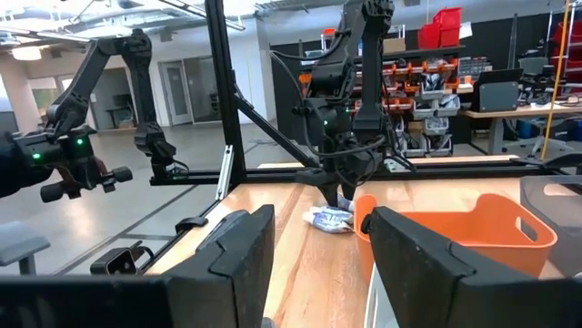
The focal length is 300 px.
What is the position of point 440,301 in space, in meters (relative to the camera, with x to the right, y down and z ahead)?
(0.033, 0.029, 0.061)

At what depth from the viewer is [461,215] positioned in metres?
0.485

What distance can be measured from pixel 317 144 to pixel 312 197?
265 mm

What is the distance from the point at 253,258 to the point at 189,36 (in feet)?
17.952

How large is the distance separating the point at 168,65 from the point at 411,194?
510.8 cm

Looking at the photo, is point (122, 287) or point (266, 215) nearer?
point (122, 287)

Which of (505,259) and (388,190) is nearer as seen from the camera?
(505,259)

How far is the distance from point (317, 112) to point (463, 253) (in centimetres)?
43.9

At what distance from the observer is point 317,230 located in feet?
1.894

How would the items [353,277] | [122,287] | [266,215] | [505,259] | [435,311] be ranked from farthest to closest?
[353,277]
[505,259]
[266,215]
[435,311]
[122,287]

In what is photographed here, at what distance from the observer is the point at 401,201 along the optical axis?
687 millimetres

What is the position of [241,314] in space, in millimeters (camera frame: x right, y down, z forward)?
(-10, 32, 62)

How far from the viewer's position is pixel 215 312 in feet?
0.155

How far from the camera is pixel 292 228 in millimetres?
605

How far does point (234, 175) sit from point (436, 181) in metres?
0.585

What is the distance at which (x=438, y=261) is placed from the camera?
6.2 cm

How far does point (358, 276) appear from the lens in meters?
0.434

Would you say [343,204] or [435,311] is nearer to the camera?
[435,311]

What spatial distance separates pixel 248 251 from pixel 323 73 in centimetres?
49.1

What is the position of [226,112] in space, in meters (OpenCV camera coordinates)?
(-0.177, -0.155, 0.836)

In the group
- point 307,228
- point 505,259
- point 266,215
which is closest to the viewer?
point 266,215

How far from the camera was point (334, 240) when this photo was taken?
0.536m

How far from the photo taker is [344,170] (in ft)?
1.739
